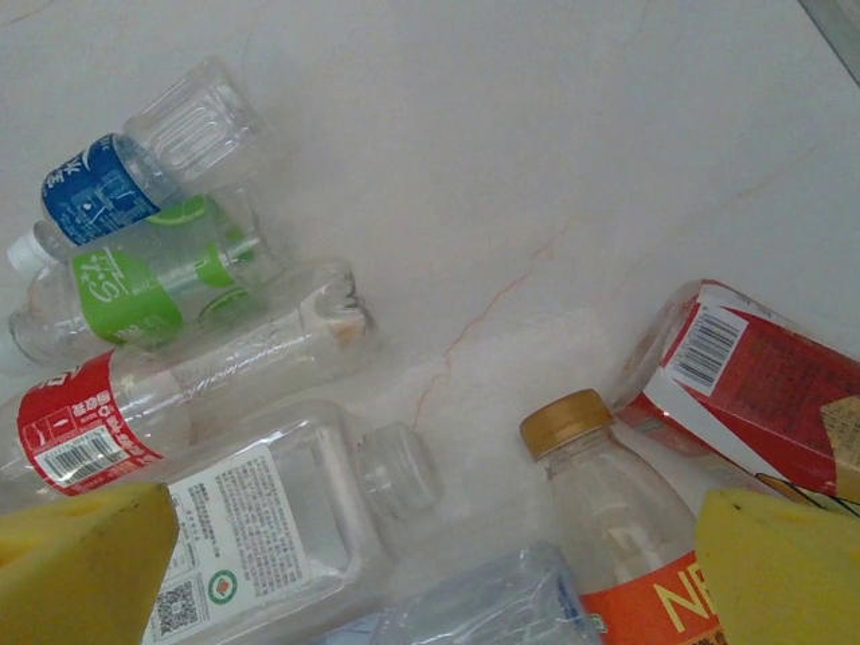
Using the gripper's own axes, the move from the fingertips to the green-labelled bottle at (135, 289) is 14.3 centimeters to the left, 2.7 centimeters down and 16.2 centimeters forward.
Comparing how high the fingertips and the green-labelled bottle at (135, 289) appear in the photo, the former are lower.
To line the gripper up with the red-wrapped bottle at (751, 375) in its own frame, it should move 12.1 centimeters to the right and 3.6 centimeters down.
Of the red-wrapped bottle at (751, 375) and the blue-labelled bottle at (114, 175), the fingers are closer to the red-wrapped bottle.
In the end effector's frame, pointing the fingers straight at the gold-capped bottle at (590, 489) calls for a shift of 6.7 centimeters to the right and 9.1 centimeters down.
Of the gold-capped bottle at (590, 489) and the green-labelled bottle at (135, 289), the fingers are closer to the gold-capped bottle.
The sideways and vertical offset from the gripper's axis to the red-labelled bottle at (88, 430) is 15.3 centimeters to the left and 7.5 centimeters down.
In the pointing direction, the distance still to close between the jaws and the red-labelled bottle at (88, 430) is 11.6 centimeters.
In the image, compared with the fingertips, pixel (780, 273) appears higher.
